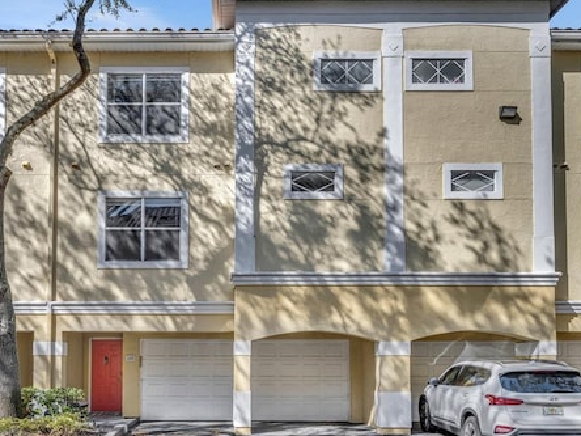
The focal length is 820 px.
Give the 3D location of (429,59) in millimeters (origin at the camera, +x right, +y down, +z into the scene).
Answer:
(2971, -3386, 17810)

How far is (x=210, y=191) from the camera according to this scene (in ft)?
59.6

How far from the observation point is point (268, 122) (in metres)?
17.5

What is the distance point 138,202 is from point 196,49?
3.67 metres

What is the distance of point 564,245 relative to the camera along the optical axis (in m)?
18.0

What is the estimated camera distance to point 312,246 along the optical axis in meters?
17.2

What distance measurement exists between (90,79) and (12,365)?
703cm

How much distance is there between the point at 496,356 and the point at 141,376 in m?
8.23

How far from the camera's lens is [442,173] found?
17.5 m

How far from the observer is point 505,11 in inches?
707

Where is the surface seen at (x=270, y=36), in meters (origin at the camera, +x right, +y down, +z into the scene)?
(-0.44, -3.90, 17.65)

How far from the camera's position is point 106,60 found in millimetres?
18334

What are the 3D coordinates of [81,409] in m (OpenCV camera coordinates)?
(-3.98, 3.65, 15.45)

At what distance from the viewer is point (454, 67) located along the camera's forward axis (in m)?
17.9

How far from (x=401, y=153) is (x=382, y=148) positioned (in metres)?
0.40

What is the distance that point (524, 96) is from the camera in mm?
17816

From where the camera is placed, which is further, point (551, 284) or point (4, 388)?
point (551, 284)

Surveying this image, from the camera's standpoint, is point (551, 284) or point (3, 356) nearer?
point (3, 356)

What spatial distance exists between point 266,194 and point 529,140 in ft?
18.7

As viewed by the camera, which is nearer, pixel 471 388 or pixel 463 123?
pixel 471 388

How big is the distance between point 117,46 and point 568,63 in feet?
32.7
